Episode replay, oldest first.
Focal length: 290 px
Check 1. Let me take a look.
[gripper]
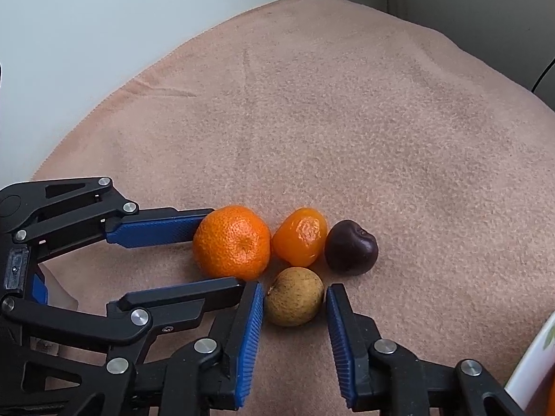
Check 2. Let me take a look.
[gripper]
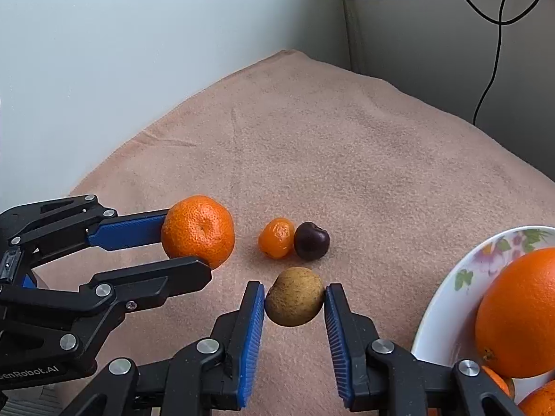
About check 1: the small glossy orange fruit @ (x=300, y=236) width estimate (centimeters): 2.2
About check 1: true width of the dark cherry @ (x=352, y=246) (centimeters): 2.4
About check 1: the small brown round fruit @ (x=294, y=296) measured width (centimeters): 2.2
